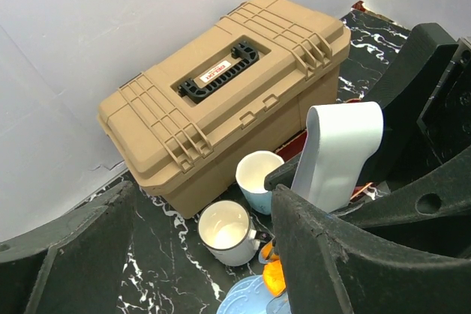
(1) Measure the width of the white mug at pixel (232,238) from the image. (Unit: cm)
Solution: 11.3
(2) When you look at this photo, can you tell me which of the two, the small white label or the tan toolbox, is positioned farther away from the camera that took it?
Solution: small white label
